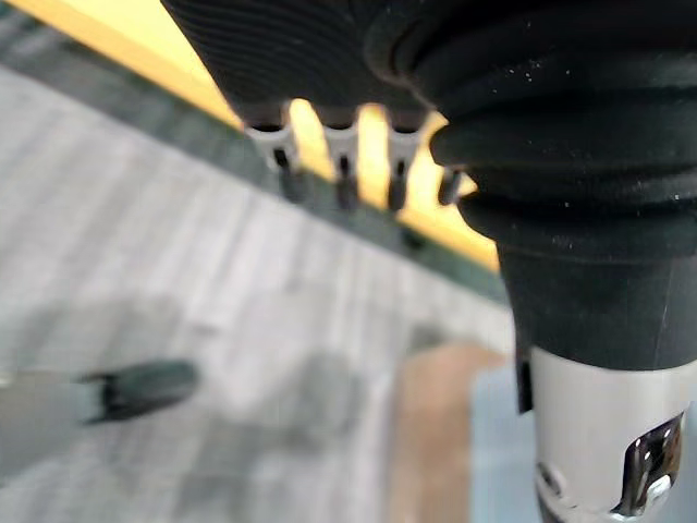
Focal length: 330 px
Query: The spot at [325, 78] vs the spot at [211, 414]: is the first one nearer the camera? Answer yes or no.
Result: Yes
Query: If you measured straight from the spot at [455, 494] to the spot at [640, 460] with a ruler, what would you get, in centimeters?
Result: 47.1 cm
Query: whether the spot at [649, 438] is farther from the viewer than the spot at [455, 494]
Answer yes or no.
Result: No
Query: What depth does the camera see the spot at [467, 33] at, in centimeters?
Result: 4.6 cm
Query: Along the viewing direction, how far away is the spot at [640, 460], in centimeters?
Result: 6.3 cm
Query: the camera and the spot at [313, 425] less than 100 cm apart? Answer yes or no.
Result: Yes
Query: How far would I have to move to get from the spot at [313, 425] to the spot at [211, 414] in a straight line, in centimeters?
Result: 15.6 cm
